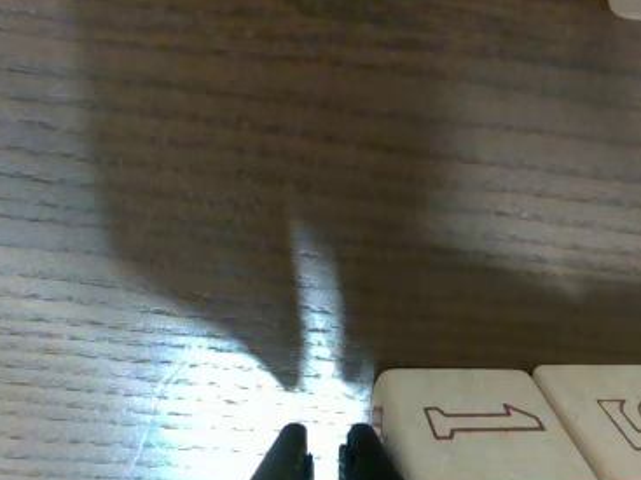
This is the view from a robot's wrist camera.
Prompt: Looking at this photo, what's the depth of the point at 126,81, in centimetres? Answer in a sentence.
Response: The distance between the lens and the point at 126,81 is 8.1 cm.

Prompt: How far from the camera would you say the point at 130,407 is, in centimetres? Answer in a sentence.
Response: Measured from the camera, the point at 130,407 is 10.3 cm away.

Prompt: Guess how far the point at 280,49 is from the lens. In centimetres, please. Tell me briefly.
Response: The point at 280,49 is at a depth of 8.1 cm.

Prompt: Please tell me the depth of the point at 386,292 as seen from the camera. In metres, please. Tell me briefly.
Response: The point at 386,292 is at a depth of 0.098 m.

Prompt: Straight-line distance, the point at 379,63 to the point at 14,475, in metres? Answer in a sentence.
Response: The actual distance between the point at 379,63 and the point at 14,475 is close to 0.101 m.

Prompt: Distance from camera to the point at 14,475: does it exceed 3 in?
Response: Yep.

